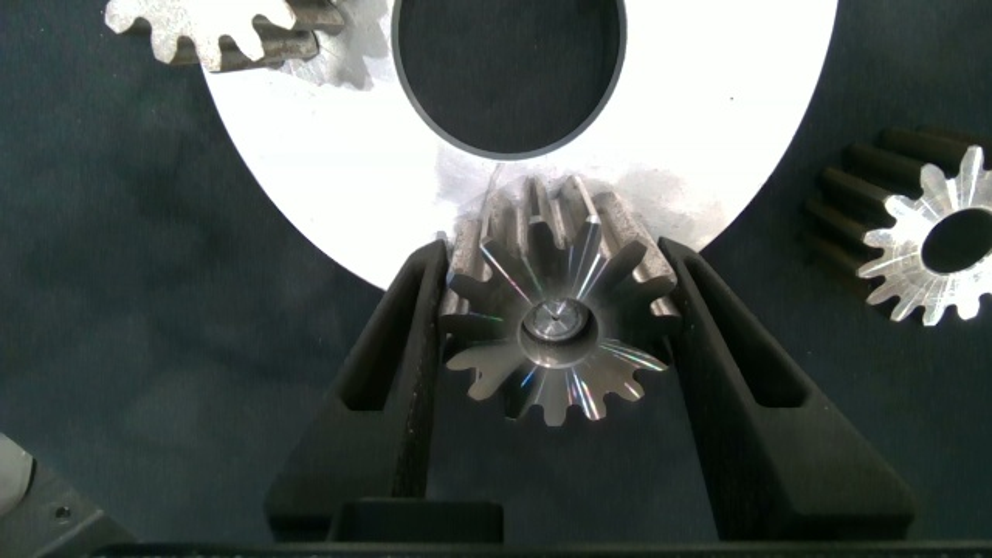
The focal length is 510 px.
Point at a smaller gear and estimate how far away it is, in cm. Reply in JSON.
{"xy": [893, 203], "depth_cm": 10.2}
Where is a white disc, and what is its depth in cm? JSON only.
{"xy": [374, 185], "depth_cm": 12.2}
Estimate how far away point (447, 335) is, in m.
0.103
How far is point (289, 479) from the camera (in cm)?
6.6
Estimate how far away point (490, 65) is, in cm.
11.5
